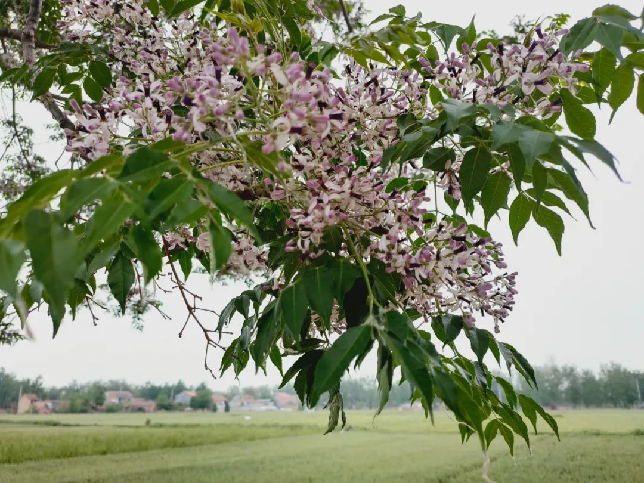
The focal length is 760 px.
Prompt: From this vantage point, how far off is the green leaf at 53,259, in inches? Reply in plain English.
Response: In this image, the depth of the green leaf at 53,259 is roughly 18 inches.

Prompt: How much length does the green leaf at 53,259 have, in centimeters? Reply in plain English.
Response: Lengthwise, the green leaf at 53,259 comes in at around 7 centimeters.

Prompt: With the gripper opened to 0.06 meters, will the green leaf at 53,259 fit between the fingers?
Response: yes

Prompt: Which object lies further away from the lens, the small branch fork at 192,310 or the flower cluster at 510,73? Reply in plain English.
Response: For the small branch fork at 192,310 versus the flower cluster at 510,73, the deeper object is the small branch fork.

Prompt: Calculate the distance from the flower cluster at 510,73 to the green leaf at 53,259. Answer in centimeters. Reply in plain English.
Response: The 3D distance between the flower cluster at 510,73 and the green leaf at 53,259 comes to 41 centimeters.

